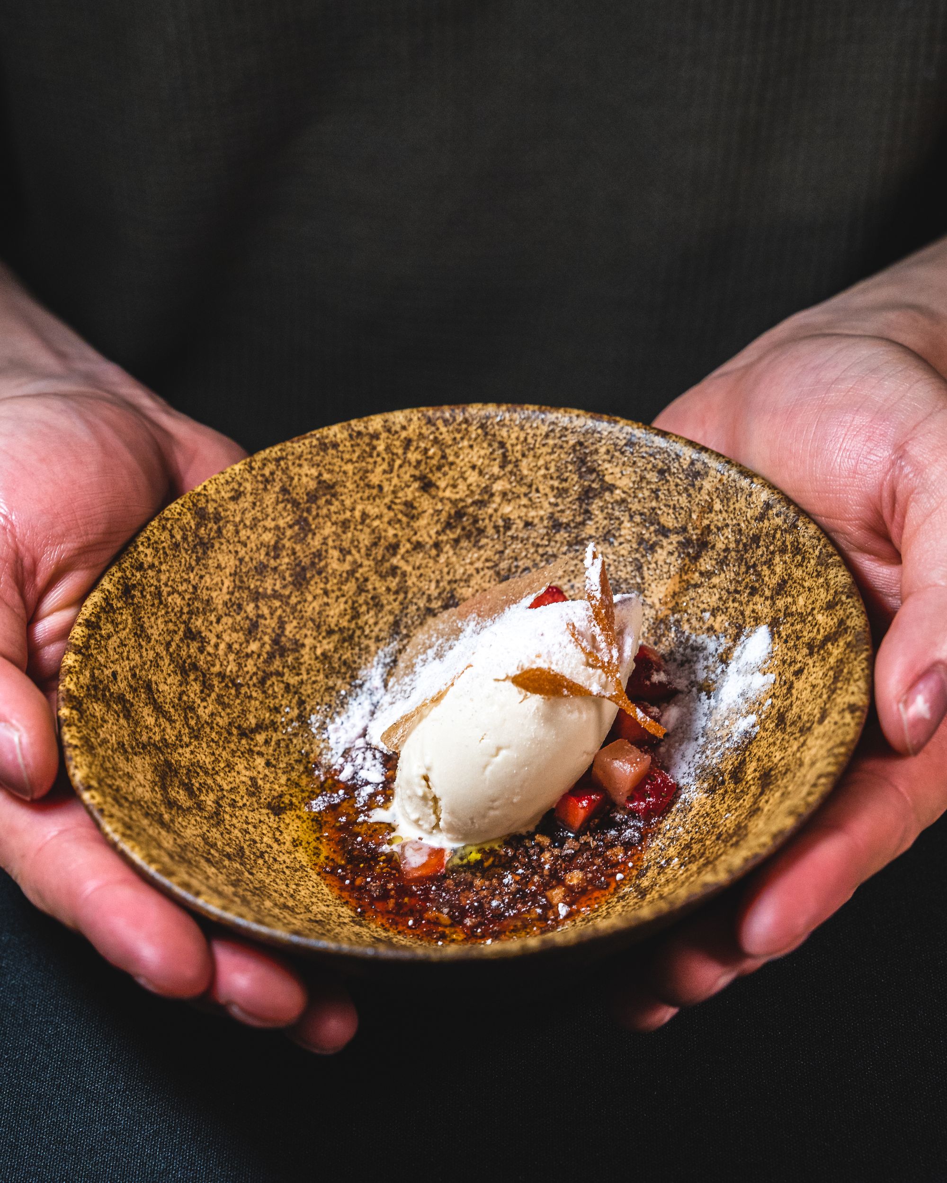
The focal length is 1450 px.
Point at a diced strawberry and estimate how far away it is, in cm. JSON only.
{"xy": [619, 769], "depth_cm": 34.2}
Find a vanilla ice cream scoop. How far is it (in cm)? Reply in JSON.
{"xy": [508, 713], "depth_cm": 33.5}
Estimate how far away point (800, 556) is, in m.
0.343
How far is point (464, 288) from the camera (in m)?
0.459
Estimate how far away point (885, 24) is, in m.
0.408
